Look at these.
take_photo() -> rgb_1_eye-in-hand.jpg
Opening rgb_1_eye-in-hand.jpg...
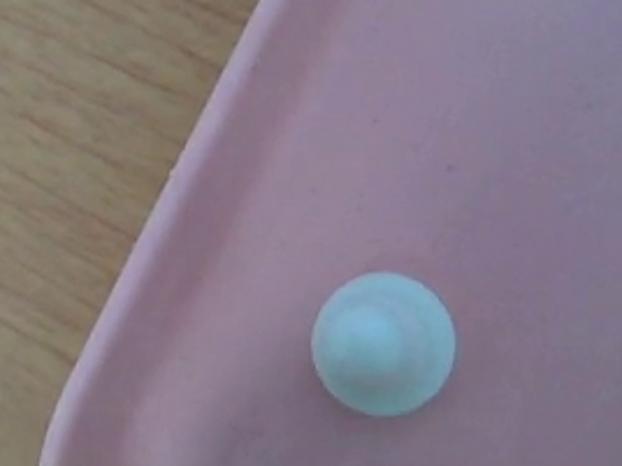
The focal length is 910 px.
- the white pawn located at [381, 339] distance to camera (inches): 4
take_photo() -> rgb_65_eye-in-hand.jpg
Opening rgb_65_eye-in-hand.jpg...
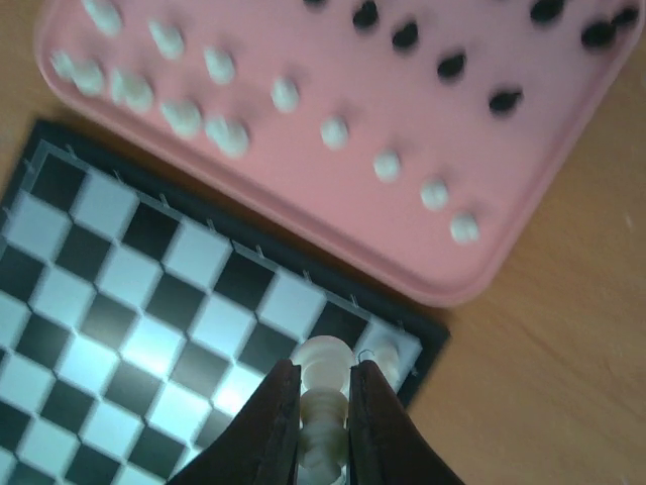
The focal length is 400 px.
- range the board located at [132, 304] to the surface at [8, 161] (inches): 5
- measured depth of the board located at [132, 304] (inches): 10
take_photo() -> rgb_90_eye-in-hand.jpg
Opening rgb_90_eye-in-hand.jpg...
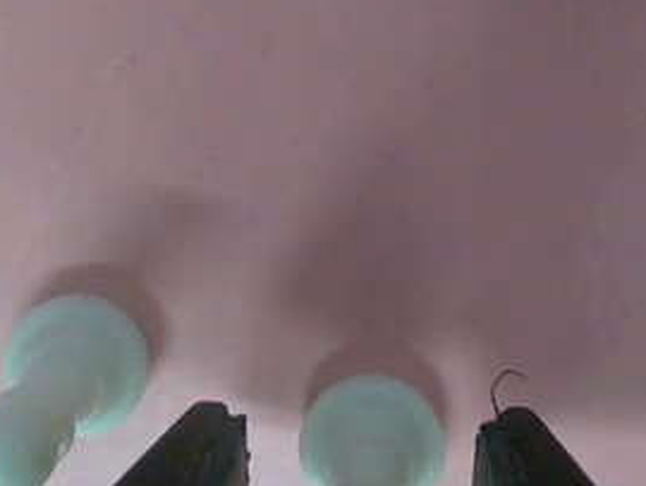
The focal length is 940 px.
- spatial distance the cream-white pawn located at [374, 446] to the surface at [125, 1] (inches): 2
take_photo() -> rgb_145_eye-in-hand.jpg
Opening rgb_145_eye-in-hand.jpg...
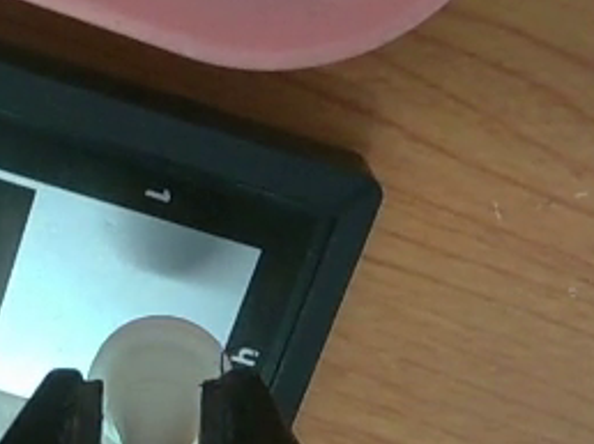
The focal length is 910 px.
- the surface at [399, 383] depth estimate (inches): 6
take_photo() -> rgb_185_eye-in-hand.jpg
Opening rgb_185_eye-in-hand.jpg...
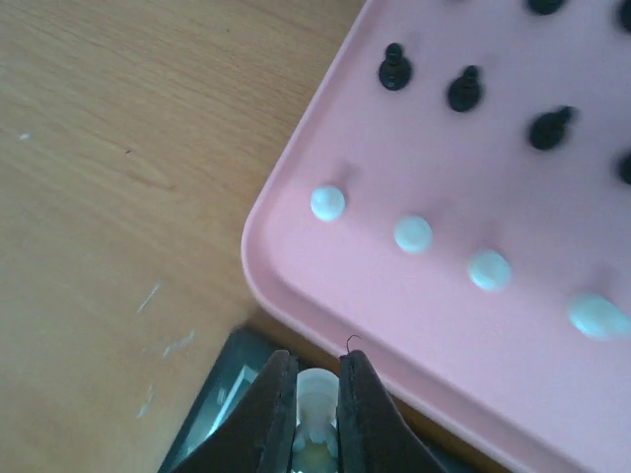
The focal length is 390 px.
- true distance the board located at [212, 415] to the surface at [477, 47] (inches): 8
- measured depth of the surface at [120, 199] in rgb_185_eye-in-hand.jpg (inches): 8
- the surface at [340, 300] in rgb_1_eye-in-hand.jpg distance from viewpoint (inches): 4
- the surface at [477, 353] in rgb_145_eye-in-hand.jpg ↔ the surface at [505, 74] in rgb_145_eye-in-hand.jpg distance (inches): 2
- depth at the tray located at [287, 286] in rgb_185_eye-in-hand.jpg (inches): 7
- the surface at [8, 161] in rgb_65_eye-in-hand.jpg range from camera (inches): 10
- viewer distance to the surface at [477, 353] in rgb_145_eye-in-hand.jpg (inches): 6
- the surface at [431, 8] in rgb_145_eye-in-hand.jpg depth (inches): 5
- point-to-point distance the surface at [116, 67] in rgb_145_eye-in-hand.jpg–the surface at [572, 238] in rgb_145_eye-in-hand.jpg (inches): 3
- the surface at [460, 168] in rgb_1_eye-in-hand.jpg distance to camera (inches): 4
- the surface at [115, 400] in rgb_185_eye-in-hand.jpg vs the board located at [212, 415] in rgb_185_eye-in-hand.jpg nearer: board located at [212, 415] in rgb_185_eye-in-hand.jpg
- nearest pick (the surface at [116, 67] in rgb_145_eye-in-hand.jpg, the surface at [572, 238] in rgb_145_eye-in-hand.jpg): surface at [116, 67] in rgb_145_eye-in-hand.jpg
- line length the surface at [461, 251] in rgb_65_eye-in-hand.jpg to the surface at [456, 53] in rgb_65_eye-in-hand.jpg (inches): 5
